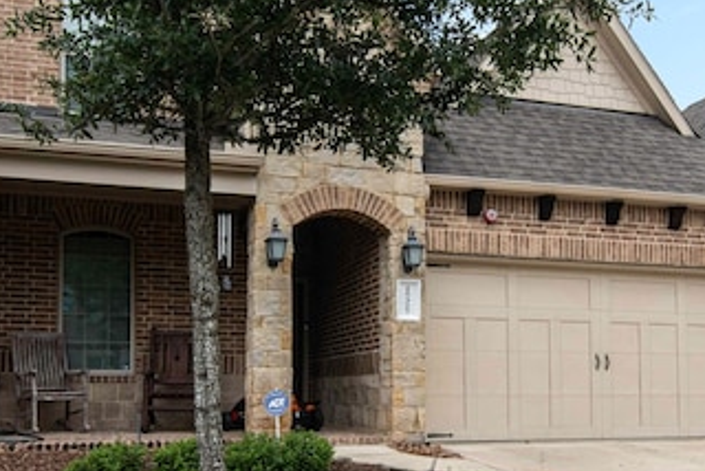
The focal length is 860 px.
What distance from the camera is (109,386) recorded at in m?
10.2

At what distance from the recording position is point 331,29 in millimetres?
3995

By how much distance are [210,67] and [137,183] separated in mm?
5501

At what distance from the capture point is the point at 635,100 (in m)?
12.9

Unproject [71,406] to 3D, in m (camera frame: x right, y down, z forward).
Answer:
(-3.31, 2.02, 10.09)

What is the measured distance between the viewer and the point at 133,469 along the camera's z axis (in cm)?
646

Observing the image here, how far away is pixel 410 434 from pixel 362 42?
603cm

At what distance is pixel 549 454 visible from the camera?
346 inches

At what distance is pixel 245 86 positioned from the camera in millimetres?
3699

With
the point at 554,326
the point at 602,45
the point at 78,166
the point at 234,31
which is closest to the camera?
the point at 234,31

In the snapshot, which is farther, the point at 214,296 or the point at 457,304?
the point at 457,304

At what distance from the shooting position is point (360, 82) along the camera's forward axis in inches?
155

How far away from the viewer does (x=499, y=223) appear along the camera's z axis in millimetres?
10095

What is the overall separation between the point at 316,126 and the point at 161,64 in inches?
39.0

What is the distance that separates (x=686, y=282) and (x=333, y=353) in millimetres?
4641

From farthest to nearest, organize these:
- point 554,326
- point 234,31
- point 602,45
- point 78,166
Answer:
point 602,45 > point 554,326 > point 78,166 > point 234,31

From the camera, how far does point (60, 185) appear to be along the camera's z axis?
9.47 m

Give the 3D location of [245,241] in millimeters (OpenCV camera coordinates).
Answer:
(-1287, 75, 10425)

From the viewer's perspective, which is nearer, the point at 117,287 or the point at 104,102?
the point at 104,102

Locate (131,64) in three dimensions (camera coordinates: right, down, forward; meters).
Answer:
(-0.86, -0.66, 3.41)

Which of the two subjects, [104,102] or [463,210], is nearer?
[104,102]

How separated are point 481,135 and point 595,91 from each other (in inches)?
106

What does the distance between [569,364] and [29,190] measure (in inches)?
258
